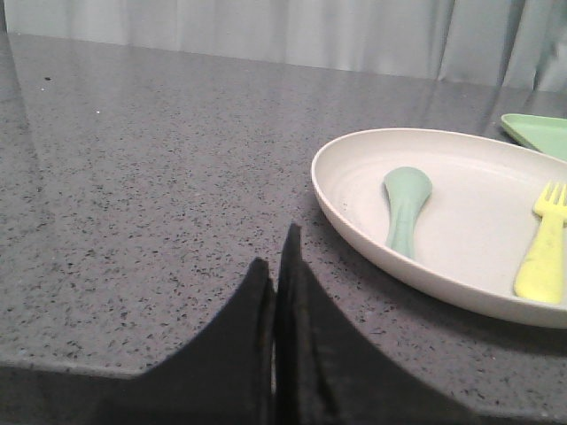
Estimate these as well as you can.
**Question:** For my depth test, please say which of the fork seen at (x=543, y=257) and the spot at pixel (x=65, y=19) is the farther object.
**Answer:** the spot at pixel (x=65, y=19)

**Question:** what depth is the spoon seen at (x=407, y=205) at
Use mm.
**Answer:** about 295 millimeters

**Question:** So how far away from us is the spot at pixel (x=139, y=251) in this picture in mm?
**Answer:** about 242 millimeters

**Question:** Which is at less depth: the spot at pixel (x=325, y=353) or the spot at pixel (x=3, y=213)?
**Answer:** the spot at pixel (x=325, y=353)

